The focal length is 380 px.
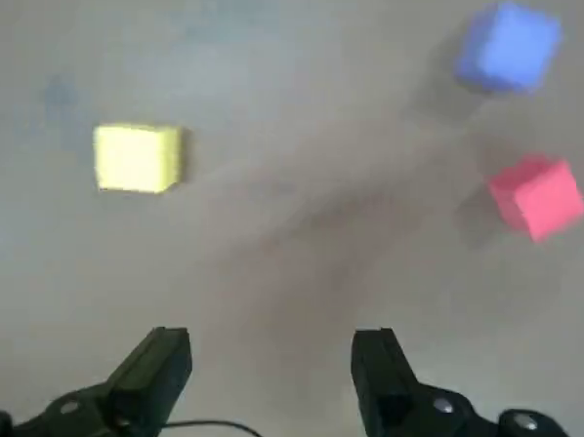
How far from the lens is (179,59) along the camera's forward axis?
400 millimetres

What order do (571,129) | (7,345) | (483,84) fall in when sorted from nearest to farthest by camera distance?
(483,84) → (571,129) → (7,345)

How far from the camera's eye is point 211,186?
44.1 cm

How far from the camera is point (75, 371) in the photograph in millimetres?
517

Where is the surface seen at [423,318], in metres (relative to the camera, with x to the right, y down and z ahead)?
(0.174, 0.133, 0.497)

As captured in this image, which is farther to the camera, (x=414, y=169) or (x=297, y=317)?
(x=297, y=317)

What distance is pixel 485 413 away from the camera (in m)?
0.55

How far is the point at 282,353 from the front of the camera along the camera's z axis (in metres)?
0.51

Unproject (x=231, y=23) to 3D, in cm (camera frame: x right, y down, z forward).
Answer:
(-6.2, -20.2, 39.0)

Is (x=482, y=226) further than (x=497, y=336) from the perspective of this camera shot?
No

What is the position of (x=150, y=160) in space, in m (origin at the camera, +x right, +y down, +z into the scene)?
(-0.140, -0.058, 0.376)

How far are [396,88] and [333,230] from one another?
0.581ft

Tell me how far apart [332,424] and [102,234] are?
414 millimetres

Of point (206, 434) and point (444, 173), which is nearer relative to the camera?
point (444, 173)

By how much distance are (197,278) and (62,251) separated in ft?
0.55

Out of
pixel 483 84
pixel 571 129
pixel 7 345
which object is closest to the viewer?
pixel 483 84

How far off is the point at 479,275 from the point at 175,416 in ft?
1.52

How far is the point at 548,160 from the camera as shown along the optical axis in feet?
1.31

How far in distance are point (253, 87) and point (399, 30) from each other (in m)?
0.17

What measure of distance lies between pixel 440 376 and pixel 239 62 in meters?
0.49

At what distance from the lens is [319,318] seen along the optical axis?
495 mm

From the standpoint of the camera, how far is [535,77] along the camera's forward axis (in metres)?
0.35

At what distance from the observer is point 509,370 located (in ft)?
1.72
